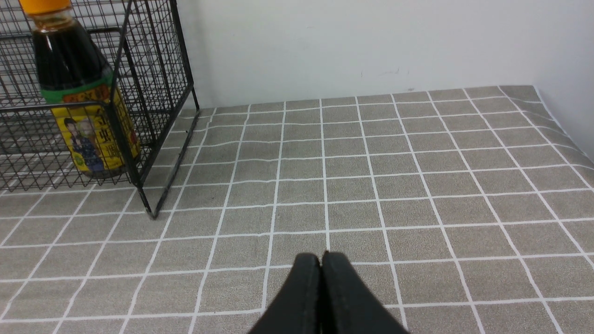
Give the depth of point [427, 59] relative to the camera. Close to 557 mm.
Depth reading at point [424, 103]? It's 554 mm away.
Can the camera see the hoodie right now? No.
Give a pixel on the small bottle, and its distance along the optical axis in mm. [78, 92], 330 mm
